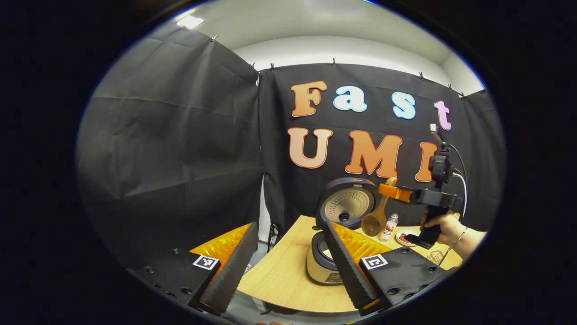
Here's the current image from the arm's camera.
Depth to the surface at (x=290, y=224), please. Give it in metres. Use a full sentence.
Looking through the camera, the surface at (x=290, y=224) is about 1.204 m away.
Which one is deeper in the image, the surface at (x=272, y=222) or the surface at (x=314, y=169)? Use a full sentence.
Comparing how far the surface at (x=314, y=169) and the surface at (x=272, y=222) are from the camera, the farther is the surface at (x=272, y=222).
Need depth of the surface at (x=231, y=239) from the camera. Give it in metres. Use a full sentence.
From where the picture was taken, the surface at (x=231, y=239) is about 0.105 m away.
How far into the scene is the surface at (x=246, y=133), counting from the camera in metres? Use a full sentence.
The surface at (x=246, y=133) has a depth from the camera of 0.956 m.
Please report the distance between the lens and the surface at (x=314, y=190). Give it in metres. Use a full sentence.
The camera sees the surface at (x=314, y=190) at a depth of 1.001 m.
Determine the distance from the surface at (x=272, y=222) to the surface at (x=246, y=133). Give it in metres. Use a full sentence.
The segment joining the surface at (x=272, y=222) and the surface at (x=246, y=133) has a length of 0.896 m.
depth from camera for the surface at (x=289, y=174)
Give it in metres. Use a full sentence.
The surface at (x=289, y=174) appears at a camera distance of 1.109 m.
